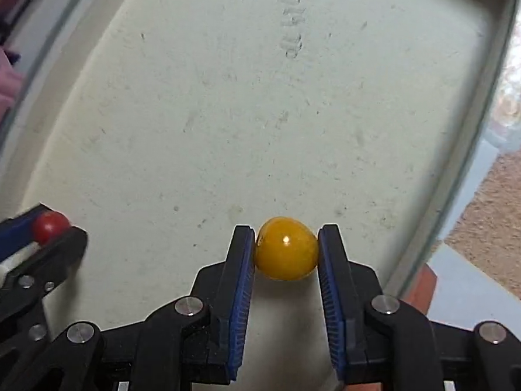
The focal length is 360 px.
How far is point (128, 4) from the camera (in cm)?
19.7
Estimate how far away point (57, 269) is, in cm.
13.6
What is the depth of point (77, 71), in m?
0.191
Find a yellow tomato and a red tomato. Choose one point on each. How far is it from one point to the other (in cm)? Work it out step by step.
Yellow tomato: pixel (287, 248), depth ≈ 11.4 cm
Red tomato: pixel (50, 224), depth ≈ 15.3 cm
Gap across the image ≈ 12.0 cm
Depth gap = 15.3 - 11.4 = 3.9 cm
Straight-line distance = sqrt(gap across the image^2 + depth gap^2) = sqrt(12.0^2 + 3.9^2) = 12.6 cm
